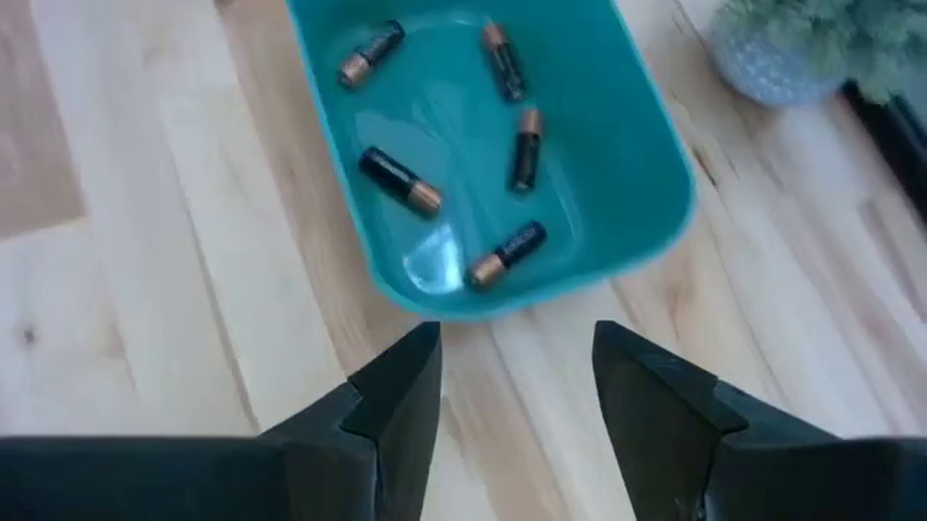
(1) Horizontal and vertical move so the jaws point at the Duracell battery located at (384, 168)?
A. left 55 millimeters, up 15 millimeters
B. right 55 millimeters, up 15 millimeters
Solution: A
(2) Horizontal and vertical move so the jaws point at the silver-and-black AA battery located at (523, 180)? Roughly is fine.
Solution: right 20 millimeters, up 7 millimeters
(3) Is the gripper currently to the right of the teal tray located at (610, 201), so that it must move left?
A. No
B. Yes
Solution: A
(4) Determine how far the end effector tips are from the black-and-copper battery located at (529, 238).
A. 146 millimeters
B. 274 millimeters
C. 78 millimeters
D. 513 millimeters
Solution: A
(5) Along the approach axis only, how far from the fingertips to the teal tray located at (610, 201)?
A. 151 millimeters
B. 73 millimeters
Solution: A
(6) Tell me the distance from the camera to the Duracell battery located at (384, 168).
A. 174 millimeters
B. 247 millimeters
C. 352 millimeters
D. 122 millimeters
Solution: B
